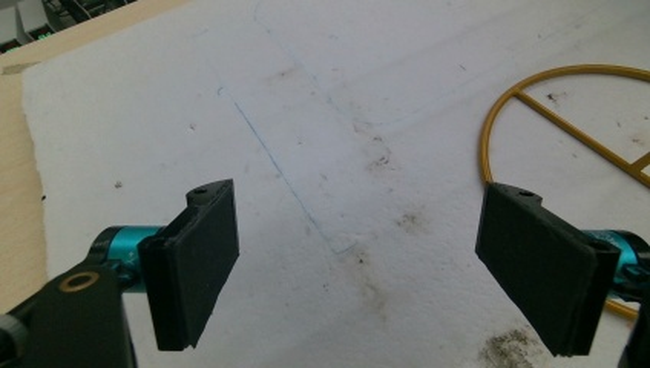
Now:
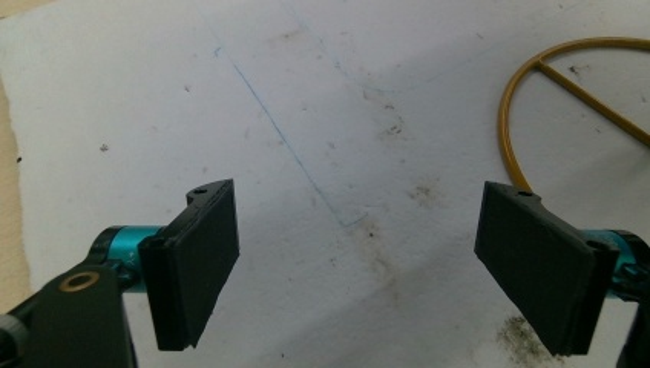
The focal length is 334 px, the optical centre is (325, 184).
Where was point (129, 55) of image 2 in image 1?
[140, 97]
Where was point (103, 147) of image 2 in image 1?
[117, 184]
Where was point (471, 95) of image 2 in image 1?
[454, 125]
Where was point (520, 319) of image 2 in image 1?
[500, 339]
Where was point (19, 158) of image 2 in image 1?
[43, 196]
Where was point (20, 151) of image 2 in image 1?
[44, 189]
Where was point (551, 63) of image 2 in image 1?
[529, 91]
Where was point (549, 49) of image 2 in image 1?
[528, 78]
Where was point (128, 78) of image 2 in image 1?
[138, 119]
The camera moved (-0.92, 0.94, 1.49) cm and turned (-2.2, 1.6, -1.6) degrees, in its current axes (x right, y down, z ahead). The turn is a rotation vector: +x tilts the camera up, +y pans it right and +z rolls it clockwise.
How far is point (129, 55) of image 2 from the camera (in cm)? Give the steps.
Same point in image 1: (140, 97)
Lens distortion: small
Without the rotation = (140, 97) rotated by (2.2, -1.6, 1.6) degrees = (128, 76)
Disparity in y = 76 - 55 = 21 px
Pixels from centre = 76 - 184 = -108 px
Depth = (focal length * move down - pixels from centre * move ahead) / disparity = (334 * 0.94 - (-108) * 1.49) / 21 = (313.96 - (-160.92)) / 21 = 474.88 / 21 = 22.6 cm
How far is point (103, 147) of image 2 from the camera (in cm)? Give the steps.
Same point in image 1: (117, 184)
Lens distortion: small
Without the rotation = (117, 184) rotated by (2.2, -1.6, 1.6) degrees = (104, 165)
Disparity in y = 165 - 147 = 18 px
Pixels from centre = 165 - 184 = -19 px
Depth = (focal length * move down - pixels from centre * move ahead) / disparity = (334 * 0.94 - (-19) * 1.49) / 18 = (313.96 - (-28.31)) / 18 = 342.27 / 18 = 19.0 cm
